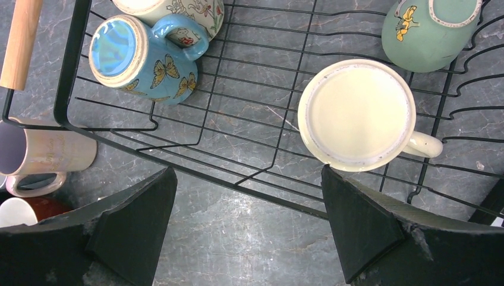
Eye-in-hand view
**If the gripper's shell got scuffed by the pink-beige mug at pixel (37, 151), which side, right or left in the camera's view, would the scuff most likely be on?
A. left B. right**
A. left

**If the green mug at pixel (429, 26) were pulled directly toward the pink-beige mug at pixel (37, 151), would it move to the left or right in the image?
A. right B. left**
B. left

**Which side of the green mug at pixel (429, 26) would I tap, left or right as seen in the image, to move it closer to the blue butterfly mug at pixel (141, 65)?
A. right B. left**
A. right

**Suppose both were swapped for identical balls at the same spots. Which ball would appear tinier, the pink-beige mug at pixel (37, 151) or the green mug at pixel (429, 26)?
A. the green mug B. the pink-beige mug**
B. the pink-beige mug

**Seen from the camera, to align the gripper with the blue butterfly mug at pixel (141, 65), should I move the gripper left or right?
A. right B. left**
B. left

